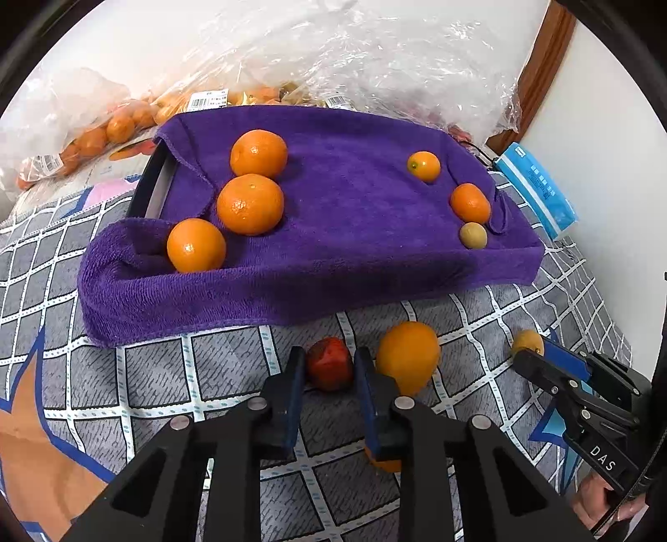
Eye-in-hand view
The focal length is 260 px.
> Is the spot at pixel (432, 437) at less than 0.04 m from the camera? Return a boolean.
False
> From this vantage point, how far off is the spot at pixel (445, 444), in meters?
0.064 m
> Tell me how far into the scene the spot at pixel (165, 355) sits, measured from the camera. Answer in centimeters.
10.7 cm
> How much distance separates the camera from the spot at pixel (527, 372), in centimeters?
12.5 cm
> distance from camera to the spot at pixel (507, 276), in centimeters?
17.7 cm
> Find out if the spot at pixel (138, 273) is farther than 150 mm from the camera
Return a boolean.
False
